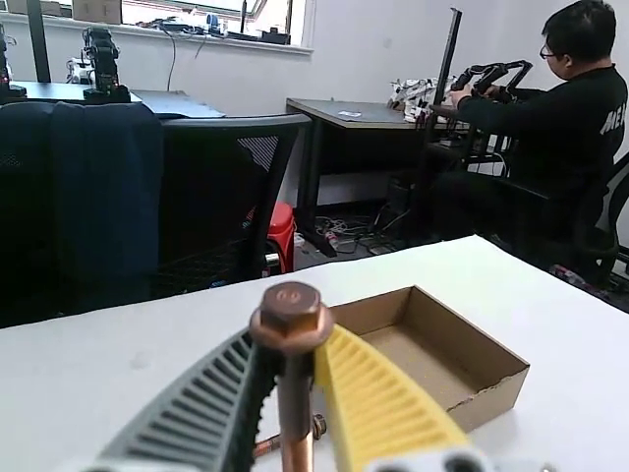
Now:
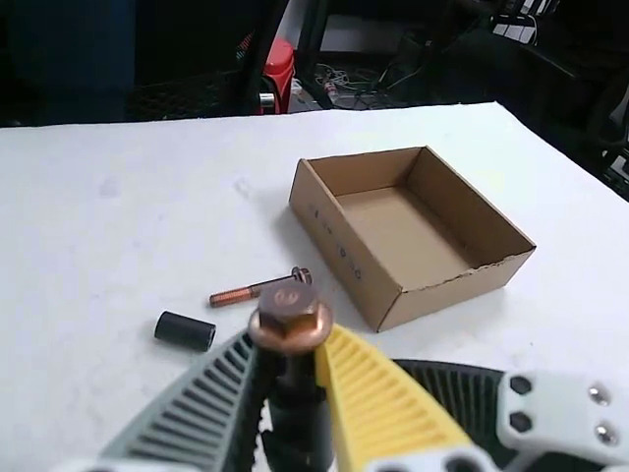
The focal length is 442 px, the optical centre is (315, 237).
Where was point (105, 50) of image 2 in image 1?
[135, 244]
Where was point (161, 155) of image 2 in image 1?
[184, 325]
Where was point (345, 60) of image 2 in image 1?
[341, 210]
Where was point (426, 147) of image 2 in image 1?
[414, 287]
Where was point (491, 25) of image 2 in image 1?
[464, 165]
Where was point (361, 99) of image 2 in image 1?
[360, 242]
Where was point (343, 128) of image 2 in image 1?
[341, 278]
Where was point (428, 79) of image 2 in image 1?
[419, 216]
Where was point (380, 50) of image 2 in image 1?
[371, 198]
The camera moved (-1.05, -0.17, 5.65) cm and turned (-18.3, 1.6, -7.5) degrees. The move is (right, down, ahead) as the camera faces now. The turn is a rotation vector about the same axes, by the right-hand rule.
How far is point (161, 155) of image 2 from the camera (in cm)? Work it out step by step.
Match in image 1: (184, 325)
Lens distortion: small
Corrected for the turn = (184, 325) rotated by (18.3, -1.6, 7.5) degrees = (170, 164)
Shift in x = 170 - 161 = 9 px, too small to triangulate
Depth by eye: about 42.5 cm
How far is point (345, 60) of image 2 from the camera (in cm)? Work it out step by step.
Match in image 1: (341, 210)
Lens distortion: small
Corrected for the turn = (341, 210) rotated by (18.3, -1.6, 7.5) degrees = (343, 64)
Shift in y = 64 - 60 = 4 px, too small to triangulate
Depth by eye: about 282.5 cm
